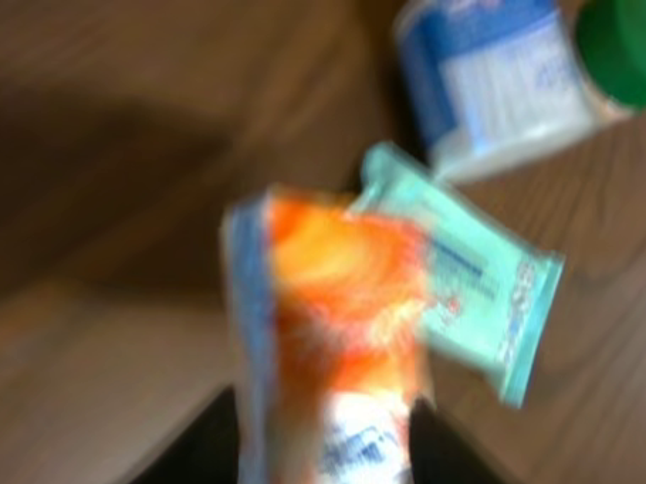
(1) If the green screw lid seen at (638,34) is tapped gently on its left side as the camera sees it, so it shifts a bit, are the mint-green packet seen at (496,277) and the green screw lid seen at (638,34) further apart or closer together afterwards?
Solution: further apart
(2) In the camera image, is it false that the green screw lid seen at (638,34) isn't on the mint-green packet seen at (496,277)'s left?
Solution: no
(3) Cropping slivers off the image's lower edge, which object is lost sooner, the green screw lid seen at (638,34) or the mint-green packet seen at (496,277)?
Solution: the mint-green packet
